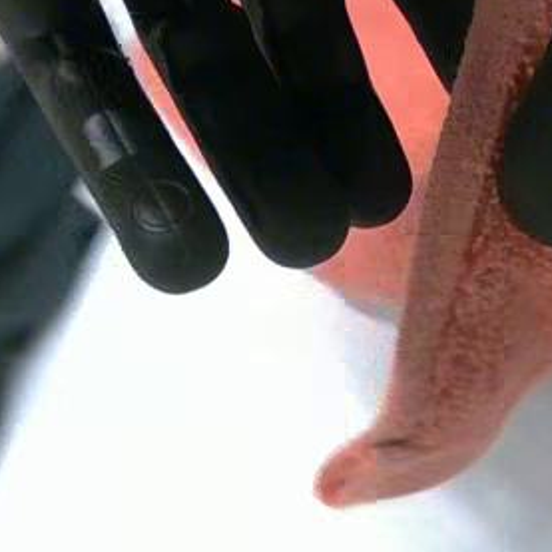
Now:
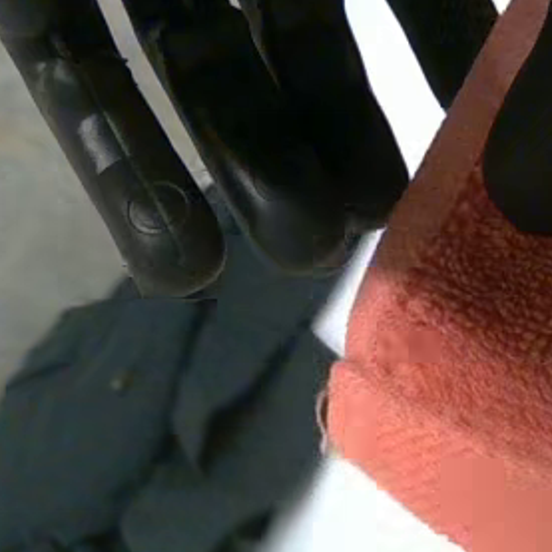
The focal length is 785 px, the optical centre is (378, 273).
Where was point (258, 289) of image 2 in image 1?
[32, 160]
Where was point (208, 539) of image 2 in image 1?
out of view
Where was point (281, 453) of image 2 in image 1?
[44, 287]
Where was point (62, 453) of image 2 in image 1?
out of view
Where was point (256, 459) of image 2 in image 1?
[22, 292]
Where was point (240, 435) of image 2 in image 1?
[10, 276]
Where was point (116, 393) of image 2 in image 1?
out of view
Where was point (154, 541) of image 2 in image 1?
out of view
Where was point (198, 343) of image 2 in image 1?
out of view
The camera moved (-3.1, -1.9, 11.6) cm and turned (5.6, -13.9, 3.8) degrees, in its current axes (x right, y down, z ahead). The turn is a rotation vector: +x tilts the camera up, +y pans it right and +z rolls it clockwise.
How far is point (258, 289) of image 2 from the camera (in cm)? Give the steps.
In image 1: (32, 160)
Lens distortion: small
Without the rotation = (32, 160) rotated by (-5.6, 13.9, -3.8) degrees = (239, 258)
Shift in y = 258 - 289 = -31 px
Pixels from centre = 258 - 273 = -15 px
Depth = (focal length * move down - pixels from centre * move ahead) / shift = (785 * (-1.9) - (-15) * 11.6) / (-31) = (-1491.5 - (-174)) / (-31) = -1317.5 / (-31) = 42.5 cm
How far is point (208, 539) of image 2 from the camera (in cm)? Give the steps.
In image 1: out of view, so can't triangulate
Estimated depth: about 33.3 cm
